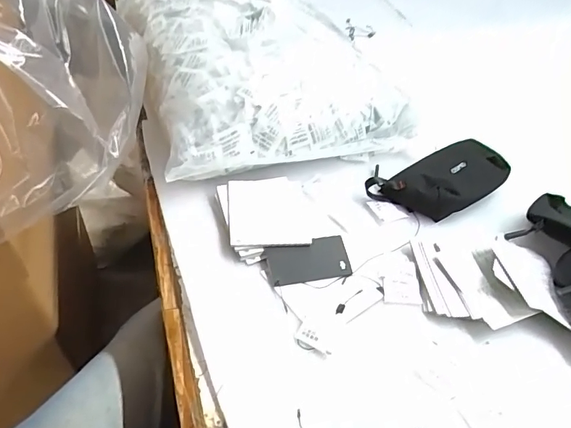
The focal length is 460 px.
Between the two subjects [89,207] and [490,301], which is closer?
[490,301]

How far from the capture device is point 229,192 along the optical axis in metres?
0.555

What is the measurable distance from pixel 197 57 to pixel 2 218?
331 mm

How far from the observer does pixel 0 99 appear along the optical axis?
0.422 m

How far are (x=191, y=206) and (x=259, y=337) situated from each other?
192 mm

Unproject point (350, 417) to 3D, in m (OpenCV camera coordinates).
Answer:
(0.058, 0.180, 0.403)

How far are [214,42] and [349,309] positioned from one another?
43.3cm

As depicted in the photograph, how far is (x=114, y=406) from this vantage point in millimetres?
453

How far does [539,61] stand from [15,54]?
5.572 feet

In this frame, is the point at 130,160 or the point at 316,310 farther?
the point at 130,160

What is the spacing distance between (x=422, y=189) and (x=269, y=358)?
302 mm

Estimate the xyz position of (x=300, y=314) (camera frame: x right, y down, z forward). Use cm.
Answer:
(1.6, 10.4, 46.9)

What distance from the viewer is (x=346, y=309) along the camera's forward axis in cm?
47.6

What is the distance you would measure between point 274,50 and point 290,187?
220 millimetres

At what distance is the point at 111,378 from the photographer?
47.9cm

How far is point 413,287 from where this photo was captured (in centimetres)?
50.4

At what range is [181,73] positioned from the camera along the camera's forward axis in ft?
2.066

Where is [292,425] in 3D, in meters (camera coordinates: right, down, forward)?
(0.006, 0.183, 0.392)

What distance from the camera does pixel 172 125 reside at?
1.889 feet

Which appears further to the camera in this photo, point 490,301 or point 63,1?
point 63,1

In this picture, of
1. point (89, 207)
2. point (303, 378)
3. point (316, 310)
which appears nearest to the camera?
point (303, 378)

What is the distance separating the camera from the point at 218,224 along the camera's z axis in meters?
0.529

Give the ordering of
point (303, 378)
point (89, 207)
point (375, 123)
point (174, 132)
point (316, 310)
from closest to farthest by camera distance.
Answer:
point (303, 378) < point (316, 310) < point (174, 132) < point (375, 123) < point (89, 207)
